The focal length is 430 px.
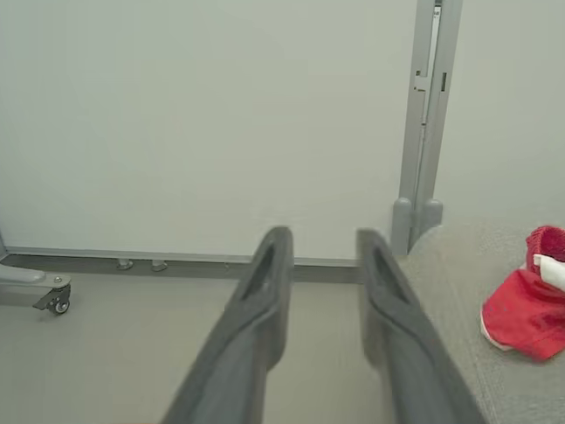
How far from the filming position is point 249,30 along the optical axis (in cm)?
81.0

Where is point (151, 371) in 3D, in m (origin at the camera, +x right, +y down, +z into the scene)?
(-0.240, 0.293, 0.802)

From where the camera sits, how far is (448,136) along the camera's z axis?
840mm

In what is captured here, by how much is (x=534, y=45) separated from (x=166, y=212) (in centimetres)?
82.4

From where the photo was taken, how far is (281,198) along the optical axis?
3.086 ft

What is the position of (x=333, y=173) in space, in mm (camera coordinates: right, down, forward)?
(108, -81, 905)

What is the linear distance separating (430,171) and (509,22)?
310 mm

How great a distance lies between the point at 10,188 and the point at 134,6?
51.7cm

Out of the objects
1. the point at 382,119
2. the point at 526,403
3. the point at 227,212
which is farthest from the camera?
the point at 227,212

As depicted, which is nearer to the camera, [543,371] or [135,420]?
[543,371]

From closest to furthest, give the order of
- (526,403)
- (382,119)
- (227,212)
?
(526,403) < (382,119) < (227,212)

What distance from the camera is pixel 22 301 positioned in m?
0.987

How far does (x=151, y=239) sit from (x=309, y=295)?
39.1cm

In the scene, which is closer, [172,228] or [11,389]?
[11,389]

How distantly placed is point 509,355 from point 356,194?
0.598 metres

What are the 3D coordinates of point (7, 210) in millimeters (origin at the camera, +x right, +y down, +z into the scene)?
(-645, -4, 1029)

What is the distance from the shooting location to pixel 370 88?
0.826m

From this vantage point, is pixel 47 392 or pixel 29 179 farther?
pixel 29 179

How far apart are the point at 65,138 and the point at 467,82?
0.839m

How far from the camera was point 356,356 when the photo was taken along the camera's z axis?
31.90 inches

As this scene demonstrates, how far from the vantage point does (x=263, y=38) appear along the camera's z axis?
813 millimetres

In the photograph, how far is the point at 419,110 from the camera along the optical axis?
0.830 meters

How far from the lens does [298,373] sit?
0.779 meters
